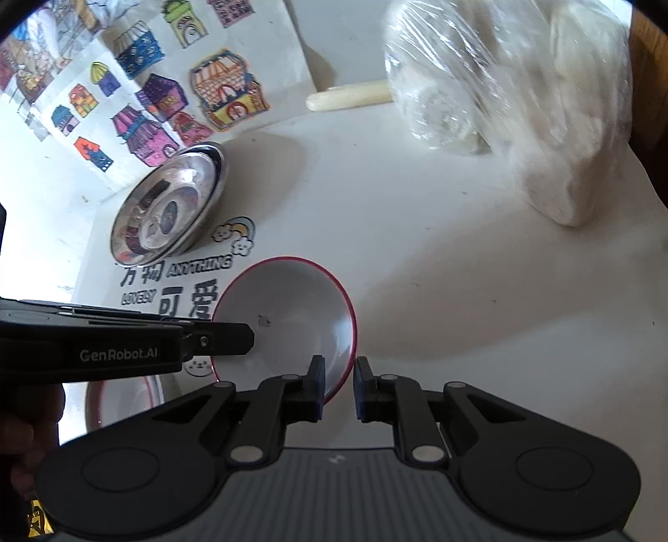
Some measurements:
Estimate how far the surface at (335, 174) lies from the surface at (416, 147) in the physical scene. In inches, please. 3.2
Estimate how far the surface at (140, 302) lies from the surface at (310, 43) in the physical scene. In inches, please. 13.2
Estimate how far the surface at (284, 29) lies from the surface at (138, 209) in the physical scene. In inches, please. 10.8
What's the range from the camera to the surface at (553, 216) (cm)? 18.6
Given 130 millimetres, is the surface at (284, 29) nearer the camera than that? No
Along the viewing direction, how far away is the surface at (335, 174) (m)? 0.274
